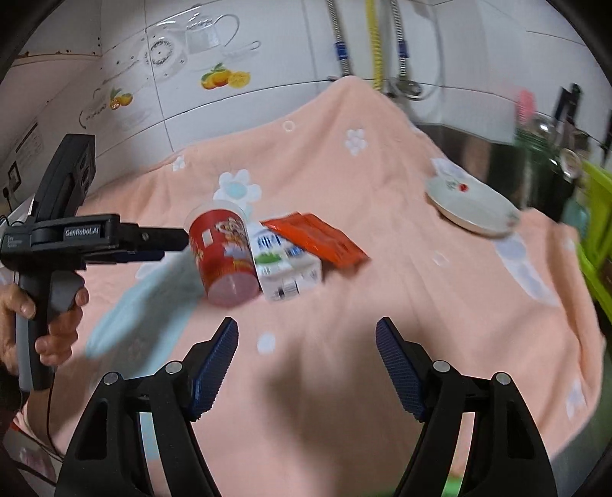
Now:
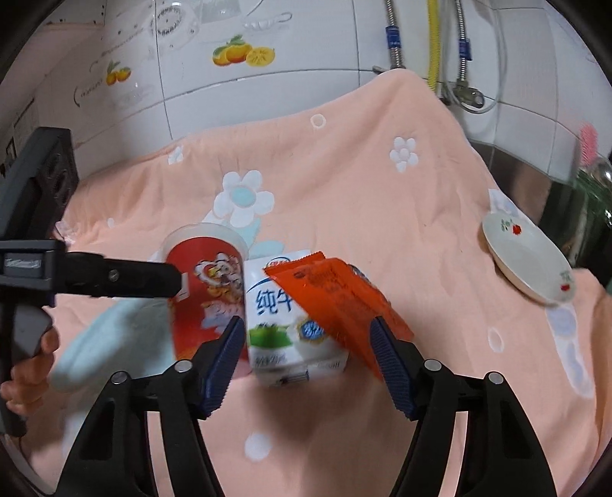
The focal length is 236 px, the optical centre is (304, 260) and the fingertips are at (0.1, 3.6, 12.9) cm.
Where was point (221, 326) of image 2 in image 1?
[236, 255]
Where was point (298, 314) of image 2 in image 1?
[285, 245]
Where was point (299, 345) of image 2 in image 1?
[288, 260]
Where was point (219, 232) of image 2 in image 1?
[227, 205]
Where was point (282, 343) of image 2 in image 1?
[277, 260]
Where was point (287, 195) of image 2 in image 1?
[271, 184]
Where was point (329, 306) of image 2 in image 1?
[305, 236]
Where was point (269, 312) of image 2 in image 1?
[266, 246]
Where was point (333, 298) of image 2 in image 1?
[307, 231]
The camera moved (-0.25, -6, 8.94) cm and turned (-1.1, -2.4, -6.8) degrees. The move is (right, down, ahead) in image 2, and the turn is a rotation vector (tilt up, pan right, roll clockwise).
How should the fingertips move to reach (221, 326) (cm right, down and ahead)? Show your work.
In image 1: (236, 255)
Lens distortion: small
With the camera's turn undone = (236, 255) rotated by (1.1, 2.4, 6.8) degrees = (248, 243)
Disparity in y = 243 − 326 = -83 px
Pixels from centre = 243 − 260 = -17 px
Depth = (focal length × move down − pixels from centre × move ahead) ÷ disparity = (236 × (-6) − (-17) × 8.94) ÷ (-83) = (-1416 − (-151.98)) ÷ (-83) = -1264.02 ÷ (-83) = 15.2 cm
Right of the camera ≈ -5.8 cm
Down from the camera ≈ 4.6 cm
From the fingertips = (right, down, depth) − fingertips = (-5.8, 4.6, 15.2) − (0.1, 3.6, 12.9) = (-5.9, 1.0, 2.3) cm
Is that point where the fingertips would close? no
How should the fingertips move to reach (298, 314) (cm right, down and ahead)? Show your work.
In image 1: (285, 245)
Lens distortion: small
With the camera's turn undone = (285, 245) rotated by (1.1, 2.4, 6.8) degrees = (297, 239)
Disparity in y = 239 − 314 = -75 px
Pixels from centre = 239 − 260 = -21 px
Depth = (focal length × move down − pixels from centre × move ahead) ÷ disparity = (236 × (-6) − (-21) × 8.94) ÷ (-75) = (-1416 − (-187.74)) ÷ (-75) = -1228.26 ÷ (-75) = 16.4 cm
Right of the camera = (x − centre x) × depth ÷ focal length = (298 − 304) × 16.4 ÷ 236 = -0.4 cm
Down from the camera = (y − centre y) × depth ÷ focal length = (314 − 260) × 16.4 ÷ 236 = 3.8 cm
From the fingertips = (right, down, depth) − fingertips = (-0.4, 3.8, 16.4) − (0.1, 3.6, 12.9) = (-0.5, 0.2, 3.5) cm
Is that point where the fingertips would close? no
